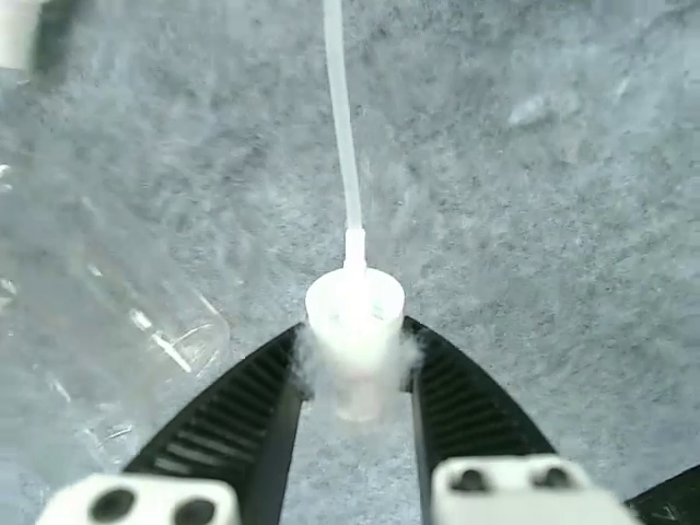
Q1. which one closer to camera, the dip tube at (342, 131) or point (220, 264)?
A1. dip tube at (342, 131)

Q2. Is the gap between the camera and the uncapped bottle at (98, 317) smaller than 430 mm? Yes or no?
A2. yes

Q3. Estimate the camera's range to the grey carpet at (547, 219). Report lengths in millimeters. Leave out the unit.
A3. 169

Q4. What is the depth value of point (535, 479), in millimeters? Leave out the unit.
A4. 77

